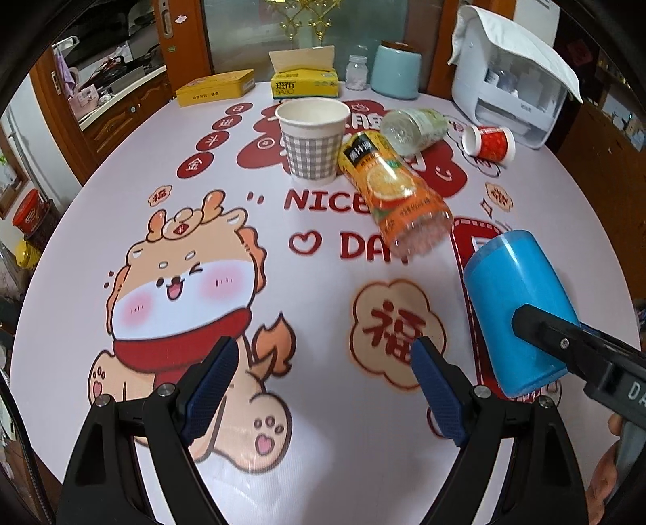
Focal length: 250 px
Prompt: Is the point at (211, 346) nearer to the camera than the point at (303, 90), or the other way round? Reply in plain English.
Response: Closer: the point at (211, 346)

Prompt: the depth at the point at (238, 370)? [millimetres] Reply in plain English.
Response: Its depth is about 168 millimeters.

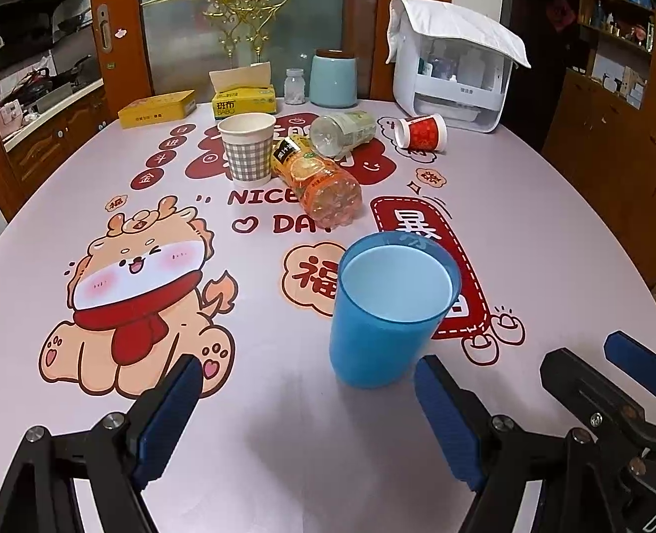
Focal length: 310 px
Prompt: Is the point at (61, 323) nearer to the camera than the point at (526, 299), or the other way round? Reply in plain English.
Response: Closer: the point at (61, 323)

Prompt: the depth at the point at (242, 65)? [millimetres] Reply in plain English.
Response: Its depth is about 660 millimeters.

